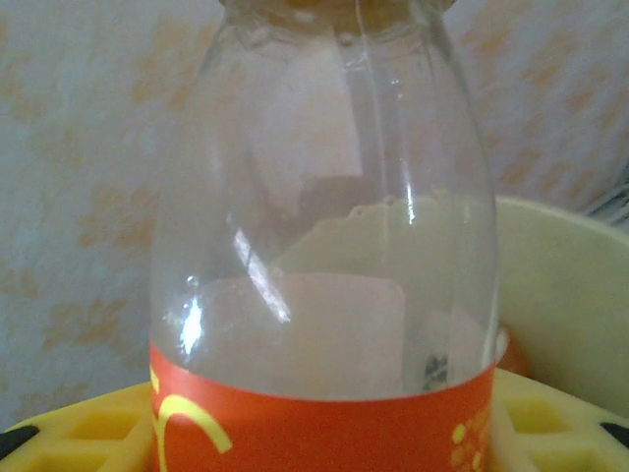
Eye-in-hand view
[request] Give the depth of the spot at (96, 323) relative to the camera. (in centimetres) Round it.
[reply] 27 cm.
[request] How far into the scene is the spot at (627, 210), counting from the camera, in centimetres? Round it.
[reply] 55 cm.
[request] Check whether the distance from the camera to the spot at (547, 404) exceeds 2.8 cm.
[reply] Yes.
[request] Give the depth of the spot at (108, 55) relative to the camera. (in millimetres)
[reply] 169 mm.
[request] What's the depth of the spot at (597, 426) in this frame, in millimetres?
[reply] 60 mm.
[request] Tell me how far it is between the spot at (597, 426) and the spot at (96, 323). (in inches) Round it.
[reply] 11 in.
